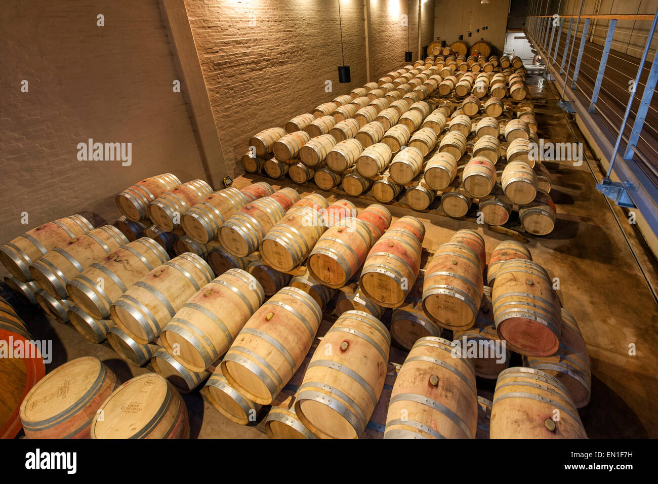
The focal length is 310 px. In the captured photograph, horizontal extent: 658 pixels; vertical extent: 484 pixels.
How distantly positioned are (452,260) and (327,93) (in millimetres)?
10831

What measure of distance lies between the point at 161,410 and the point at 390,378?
2186mm

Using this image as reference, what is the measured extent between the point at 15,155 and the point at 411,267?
6332mm

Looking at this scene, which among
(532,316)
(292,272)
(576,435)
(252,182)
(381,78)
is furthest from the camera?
(381,78)

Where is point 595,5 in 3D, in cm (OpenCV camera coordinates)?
(1184, -1051, 1358)

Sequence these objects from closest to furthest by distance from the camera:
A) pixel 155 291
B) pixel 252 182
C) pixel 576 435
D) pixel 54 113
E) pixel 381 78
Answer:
pixel 576 435, pixel 155 291, pixel 54 113, pixel 252 182, pixel 381 78

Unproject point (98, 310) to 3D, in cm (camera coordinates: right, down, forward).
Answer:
(-287, 85, 381)

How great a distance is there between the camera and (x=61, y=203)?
556 centimetres

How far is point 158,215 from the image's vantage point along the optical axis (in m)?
5.30

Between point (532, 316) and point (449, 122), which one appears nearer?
point (532, 316)

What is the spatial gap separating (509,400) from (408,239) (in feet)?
6.66

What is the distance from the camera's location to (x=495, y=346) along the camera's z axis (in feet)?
10.5

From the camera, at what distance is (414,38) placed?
19.2m

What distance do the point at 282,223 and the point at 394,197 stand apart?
360 cm

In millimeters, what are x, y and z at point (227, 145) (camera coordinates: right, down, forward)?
(-2807, -2667, 8453)

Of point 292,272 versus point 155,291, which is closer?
point 155,291

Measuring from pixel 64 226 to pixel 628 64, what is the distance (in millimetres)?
12867

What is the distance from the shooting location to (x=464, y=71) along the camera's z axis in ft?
50.0

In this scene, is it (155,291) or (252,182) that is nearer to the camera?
(155,291)

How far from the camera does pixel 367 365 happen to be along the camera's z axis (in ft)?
8.84

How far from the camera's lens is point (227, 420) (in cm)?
355

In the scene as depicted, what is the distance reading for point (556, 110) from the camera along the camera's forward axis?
12.6 metres

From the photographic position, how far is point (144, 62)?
6.23 metres
